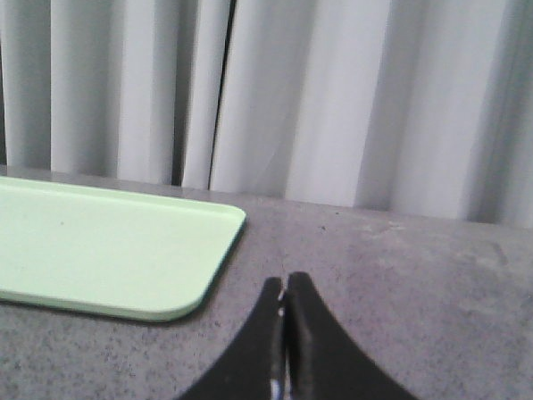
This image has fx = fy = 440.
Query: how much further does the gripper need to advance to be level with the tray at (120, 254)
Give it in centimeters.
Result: About 28.5 centimeters.
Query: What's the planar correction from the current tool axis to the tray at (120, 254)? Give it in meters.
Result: 0.165 meters left, 0.142 meters down.
